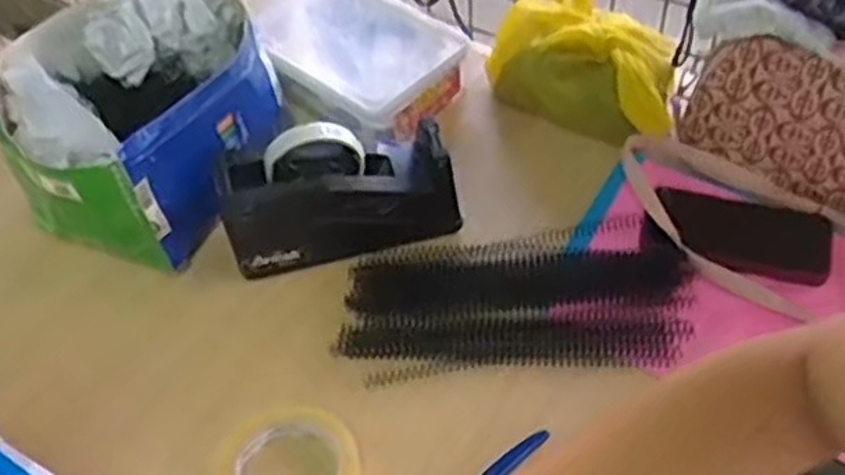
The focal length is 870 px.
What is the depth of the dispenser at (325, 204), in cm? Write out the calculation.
Opposite edges: (220, 218), (454, 174)
True span ≈ 20.3 cm
Apparent span = √((454 - 220)² + (218 - 174)²) = 238 px
Depth = focal length · true span / apparent span = 870 · 20.3 / 238 = 74.2 cm
